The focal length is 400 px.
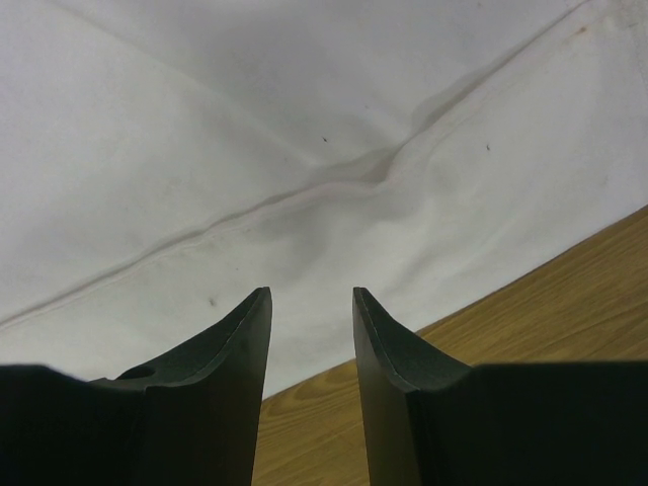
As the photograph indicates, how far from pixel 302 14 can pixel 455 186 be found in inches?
3.61

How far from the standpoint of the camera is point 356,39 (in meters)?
0.141

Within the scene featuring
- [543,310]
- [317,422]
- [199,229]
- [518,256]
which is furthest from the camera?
[317,422]

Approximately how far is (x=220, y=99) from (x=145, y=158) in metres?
0.038

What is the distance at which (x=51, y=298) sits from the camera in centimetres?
17.8

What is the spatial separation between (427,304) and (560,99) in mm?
108

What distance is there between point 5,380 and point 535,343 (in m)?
0.248

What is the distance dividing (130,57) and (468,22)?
0.120 m

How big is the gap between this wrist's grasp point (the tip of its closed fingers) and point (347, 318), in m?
0.056

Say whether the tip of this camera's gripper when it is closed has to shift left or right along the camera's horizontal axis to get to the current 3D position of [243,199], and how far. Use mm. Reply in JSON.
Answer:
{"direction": "left", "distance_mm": 28}

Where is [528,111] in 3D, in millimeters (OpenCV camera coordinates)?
(82, -54, 161)

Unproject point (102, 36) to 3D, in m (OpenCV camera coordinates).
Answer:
(-0.075, -0.070, 0.132)

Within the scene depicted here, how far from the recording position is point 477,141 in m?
0.164

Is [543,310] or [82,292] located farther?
[543,310]

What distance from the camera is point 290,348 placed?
8.12 inches

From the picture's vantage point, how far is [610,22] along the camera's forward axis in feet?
0.484

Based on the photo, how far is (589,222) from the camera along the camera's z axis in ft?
0.624

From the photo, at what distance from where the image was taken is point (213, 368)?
7.8 cm

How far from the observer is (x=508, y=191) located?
0.177 metres

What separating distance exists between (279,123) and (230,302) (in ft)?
0.286

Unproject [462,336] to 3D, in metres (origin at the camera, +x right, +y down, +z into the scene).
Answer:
(0.075, 0.050, 0.218)

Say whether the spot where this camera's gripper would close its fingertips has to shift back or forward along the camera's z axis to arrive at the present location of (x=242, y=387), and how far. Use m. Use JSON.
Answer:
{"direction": "back", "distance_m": 0.050}

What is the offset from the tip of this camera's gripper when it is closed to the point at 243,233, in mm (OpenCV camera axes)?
(-30, -25, 23)

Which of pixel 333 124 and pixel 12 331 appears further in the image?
pixel 12 331

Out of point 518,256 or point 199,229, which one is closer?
point 199,229

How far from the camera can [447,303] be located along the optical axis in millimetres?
203

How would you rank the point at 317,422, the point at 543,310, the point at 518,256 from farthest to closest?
1. the point at 317,422
2. the point at 543,310
3. the point at 518,256
